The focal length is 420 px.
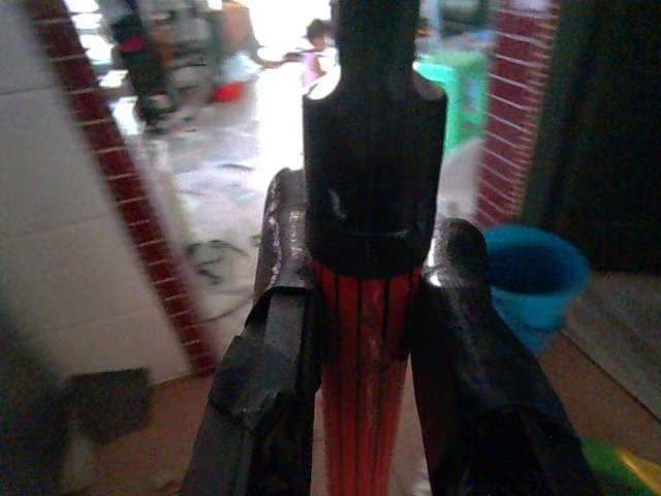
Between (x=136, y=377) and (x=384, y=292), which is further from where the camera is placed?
(x=136, y=377)

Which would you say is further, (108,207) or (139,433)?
(139,433)

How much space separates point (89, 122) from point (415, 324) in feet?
2.497

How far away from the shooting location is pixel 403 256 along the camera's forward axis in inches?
2.70

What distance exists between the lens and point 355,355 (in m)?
0.083

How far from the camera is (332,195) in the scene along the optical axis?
0.064 metres

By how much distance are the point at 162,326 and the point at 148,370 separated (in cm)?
14.7

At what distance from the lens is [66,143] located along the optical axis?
691 mm

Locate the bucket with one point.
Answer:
(533,271)

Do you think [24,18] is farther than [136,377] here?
No

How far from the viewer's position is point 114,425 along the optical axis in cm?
93.2

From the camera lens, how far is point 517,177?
108.5 centimetres

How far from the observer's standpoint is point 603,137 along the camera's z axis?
3.288ft

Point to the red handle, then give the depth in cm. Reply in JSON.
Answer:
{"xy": [366, 382], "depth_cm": 8.8}

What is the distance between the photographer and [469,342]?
63 millimetres

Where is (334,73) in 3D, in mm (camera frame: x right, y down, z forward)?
(0, -25, 61)

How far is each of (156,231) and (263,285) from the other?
2.665 feet

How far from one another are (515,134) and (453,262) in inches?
43.14

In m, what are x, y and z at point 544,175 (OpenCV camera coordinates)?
(0.538, -0.181, 1.083)
